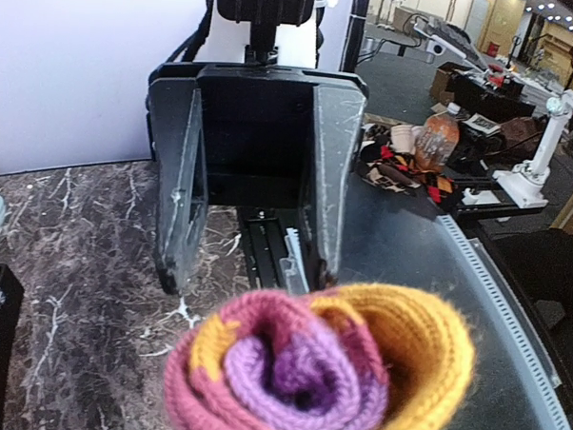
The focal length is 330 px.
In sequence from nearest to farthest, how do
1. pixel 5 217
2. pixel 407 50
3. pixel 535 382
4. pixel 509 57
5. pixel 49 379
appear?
1. pixel 49 379
2. pixel 535 382
3. pixel 5 217
4. pixel 407 50
5. pixel 509 57

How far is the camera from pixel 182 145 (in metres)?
0.103

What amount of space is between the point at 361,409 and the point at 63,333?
51.5 centimetres

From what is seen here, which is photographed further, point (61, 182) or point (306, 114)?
point (61, 182)

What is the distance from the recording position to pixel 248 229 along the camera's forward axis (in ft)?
2.022

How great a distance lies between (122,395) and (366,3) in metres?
0.884

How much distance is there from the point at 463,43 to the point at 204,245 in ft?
2.194

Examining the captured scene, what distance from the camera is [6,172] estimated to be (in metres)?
0.719

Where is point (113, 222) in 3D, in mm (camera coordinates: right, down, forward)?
(-339, 13, 582)

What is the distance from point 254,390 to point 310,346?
15 millimetres

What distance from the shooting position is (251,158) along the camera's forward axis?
156 millimetres

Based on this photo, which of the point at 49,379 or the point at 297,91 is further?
the point at 49,379

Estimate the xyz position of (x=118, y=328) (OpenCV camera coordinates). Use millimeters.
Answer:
(-253, 172, 429)

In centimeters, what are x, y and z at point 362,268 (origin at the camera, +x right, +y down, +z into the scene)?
(13.7, 9.7, 57.8)

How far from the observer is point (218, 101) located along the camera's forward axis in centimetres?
13.1

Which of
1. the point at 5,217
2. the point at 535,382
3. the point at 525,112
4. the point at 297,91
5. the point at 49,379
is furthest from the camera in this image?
the point at 525,112

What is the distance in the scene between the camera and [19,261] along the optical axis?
1.551 feet

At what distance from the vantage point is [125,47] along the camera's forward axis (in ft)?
1.994

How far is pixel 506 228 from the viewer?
762 millimetres

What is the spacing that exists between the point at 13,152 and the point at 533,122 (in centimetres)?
414.1

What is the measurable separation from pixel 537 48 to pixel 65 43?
247.39 inches

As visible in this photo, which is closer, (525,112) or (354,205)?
(354,205)

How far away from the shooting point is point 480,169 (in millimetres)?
2537
